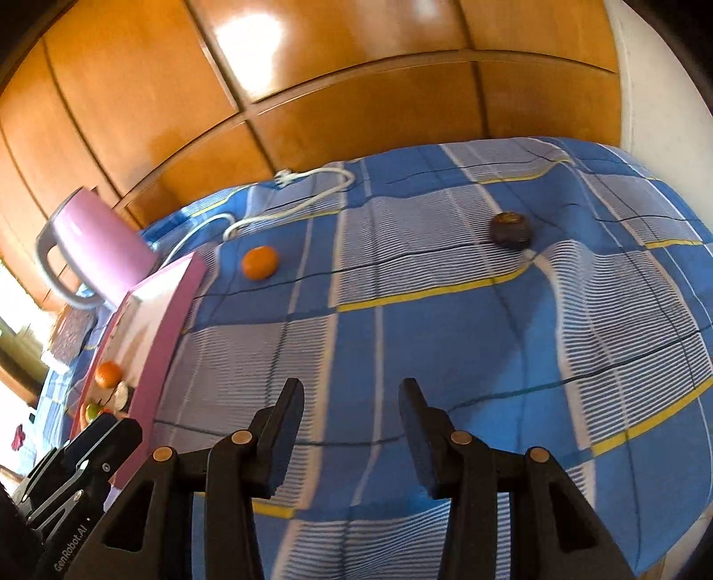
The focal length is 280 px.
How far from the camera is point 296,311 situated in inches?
9.32

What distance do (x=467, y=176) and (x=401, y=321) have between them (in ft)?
0.756

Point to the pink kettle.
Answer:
(96, 248)

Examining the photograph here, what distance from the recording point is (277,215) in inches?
12.69

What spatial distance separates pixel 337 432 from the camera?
0.155 meters

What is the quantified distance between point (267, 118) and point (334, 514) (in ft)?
1.703

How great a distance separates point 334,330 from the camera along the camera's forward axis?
21.0 centimetres

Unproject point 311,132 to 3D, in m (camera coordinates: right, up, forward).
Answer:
(-0.065, 0.301, 0.391)

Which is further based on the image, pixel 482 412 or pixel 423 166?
pixel 423 166

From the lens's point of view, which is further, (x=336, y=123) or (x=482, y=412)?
(x=336, y=123)

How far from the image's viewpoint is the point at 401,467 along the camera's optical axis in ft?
0.425

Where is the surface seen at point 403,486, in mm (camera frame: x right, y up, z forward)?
(29, -93, 121)

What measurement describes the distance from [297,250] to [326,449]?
21.3 cm

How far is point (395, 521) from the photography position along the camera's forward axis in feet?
0.354

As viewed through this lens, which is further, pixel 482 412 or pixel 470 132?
pixel 470 132

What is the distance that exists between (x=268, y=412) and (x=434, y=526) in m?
0.100

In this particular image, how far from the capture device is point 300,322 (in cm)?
22.7

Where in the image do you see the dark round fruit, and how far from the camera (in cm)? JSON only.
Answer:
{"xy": [510, 230], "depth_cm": 19.5}

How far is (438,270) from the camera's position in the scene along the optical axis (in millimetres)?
215
